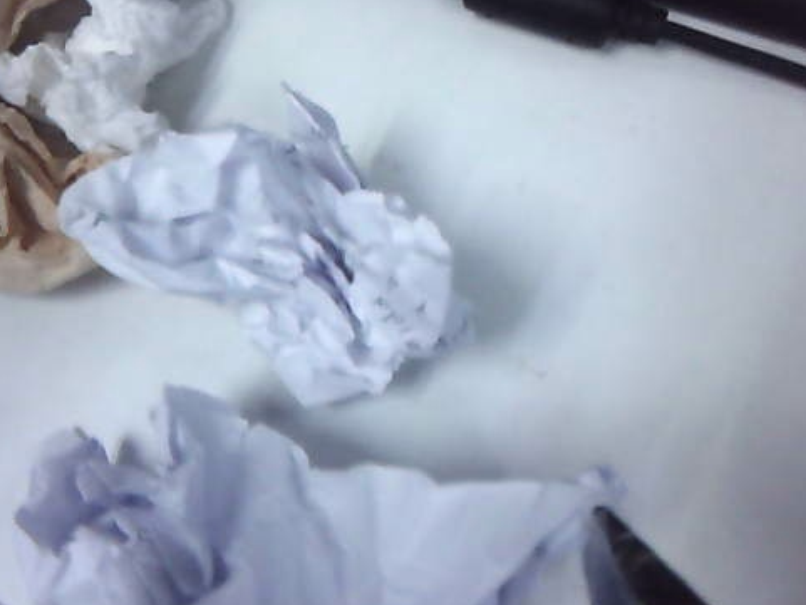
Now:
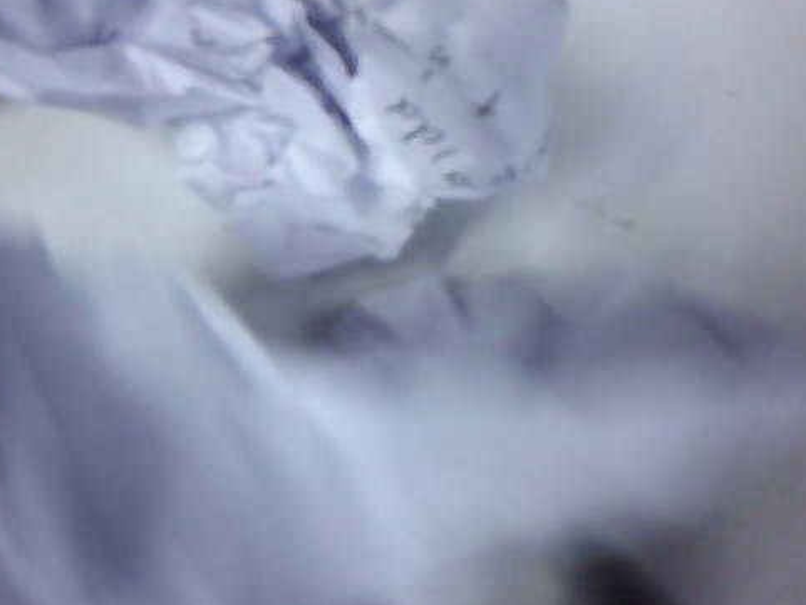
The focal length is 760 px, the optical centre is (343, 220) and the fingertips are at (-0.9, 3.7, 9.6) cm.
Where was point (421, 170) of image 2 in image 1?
[394, 338]
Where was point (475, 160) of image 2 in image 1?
[421, 334]
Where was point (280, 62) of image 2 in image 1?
[309, 274]
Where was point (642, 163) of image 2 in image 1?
[550, 331]
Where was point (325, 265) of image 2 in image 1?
[338, 396]
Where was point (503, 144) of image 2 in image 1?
[433, 327]
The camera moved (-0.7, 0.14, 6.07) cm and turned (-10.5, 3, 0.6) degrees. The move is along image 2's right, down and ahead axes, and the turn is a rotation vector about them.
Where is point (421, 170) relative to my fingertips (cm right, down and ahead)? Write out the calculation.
Match in image 1: (394, 338)
Lens distortion: small
With the camera's turn undone = (394, 338) rotated by (10.5, -3, -0.6) degrees = (354, 197)
Disparity in x = 354 - 421 = -67 px
Pixels from centre = 354 - 343 = 11 px
Depth = (focal length × move right - pixels from centre × move ahead) / disparity = (760 × (-0.7) - 11 × 6.07) / (-67) = (-532 - 66.77) / (-67) = -598.77 / (-67) = 8.9 cm
Right of the camera = (x - centre x) × depth / focal length = (421 - 343) × 8.9 / 760 = 0.9 cm
Down from the camera = (y - centre y) × depth / focal length = (170 - 220) × 8.9 / 760 = -0.6 cm
Offset = (right, down, depth) - fingertips = (0.9, -0.6, 8.9) - (-0.9, 3.7, 9.6) = (1.8, -4.3, -0.7) cm
Between the fingers? no
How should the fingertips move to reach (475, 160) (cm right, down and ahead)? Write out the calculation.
Match in image 1: (421, 334)
Lens distortion: small
With the camera's turn undone = (421, 334) rotated by (10.5, -3, -0.6) degrees = (381, 193)
Disparity in x = 381 - 475 = -94 px
Pixels from centre = 381 - 343 = 38 px
Depth = (focal length × move right - pixels from centre × move ahead) / disparity = (760 × (-0.7) - 38 × 6.07) / (-94) = (-532 - 230.66) / (-94) = -762.66 / (-94) = 8.1 cm
Right of the camera = (x - centre x) × depth / focal length = (475 - 343) × 8.1 / 760 = 1.4 cm
Down from the camera = (y - centre y) × depth / focal length = (160 - 220) × 8.1 / 760 = -0.6 cm
Offset = (right, down, depth) - fingertips = (1.4, -0.6, 8.1) - (-0.9, 3.7, 9.6) = (2.3, -4.3, -1.5) cm
Between the fingers? no
